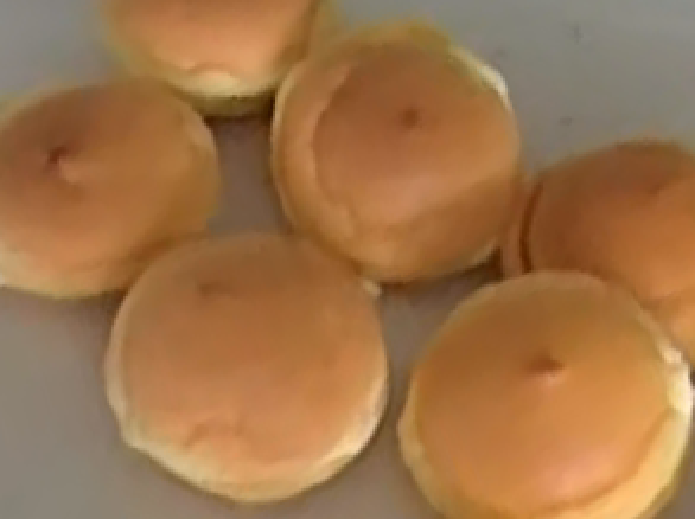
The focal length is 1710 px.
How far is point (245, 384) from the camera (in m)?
0.49
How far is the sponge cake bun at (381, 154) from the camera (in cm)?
57.7
